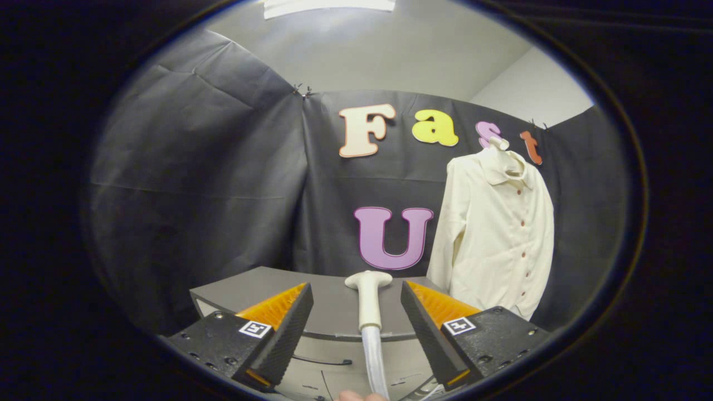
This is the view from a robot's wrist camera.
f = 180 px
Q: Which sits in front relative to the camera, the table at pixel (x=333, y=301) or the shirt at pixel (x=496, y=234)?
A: The table.
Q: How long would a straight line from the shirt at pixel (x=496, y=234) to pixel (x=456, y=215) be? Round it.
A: 13 centimetres.
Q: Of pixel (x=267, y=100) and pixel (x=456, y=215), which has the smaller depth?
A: Pixel (x=456, y=215).
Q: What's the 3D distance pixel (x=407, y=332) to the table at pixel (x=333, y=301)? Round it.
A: 16 centimetres.
